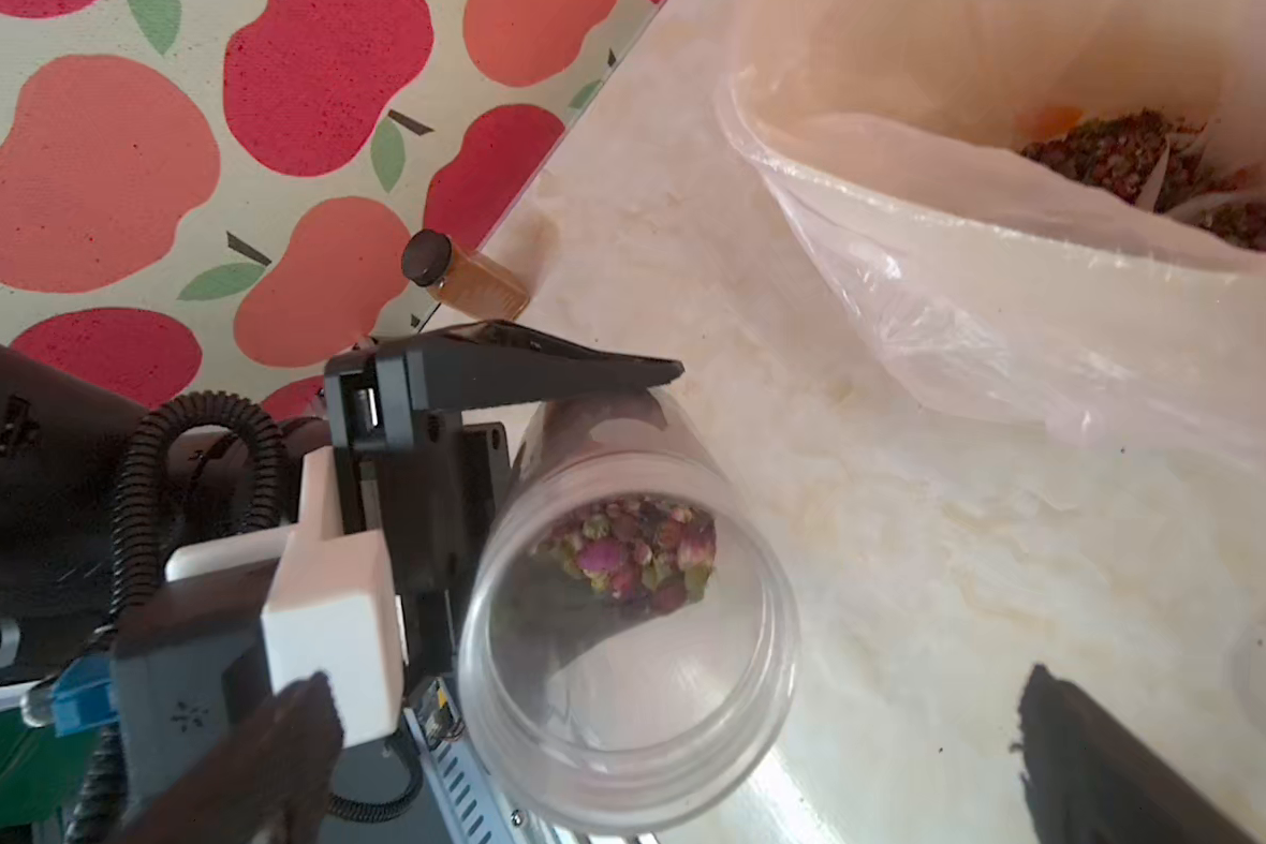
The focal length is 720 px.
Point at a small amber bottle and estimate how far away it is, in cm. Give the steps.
Pixel: (449, 268)
Opposite edges: (406, 248), (520, 311)
Apparent size = sqrt((520 - 406)**2 + (311 - 248)**2) = 130 px
True size ~ 11.1 cm
Depth = focal length * true size / apparent size = 720 * 11.1 / 130 = 61.5 cm
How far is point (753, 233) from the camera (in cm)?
55.7
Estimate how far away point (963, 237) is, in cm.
20.3
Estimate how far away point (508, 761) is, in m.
0.13
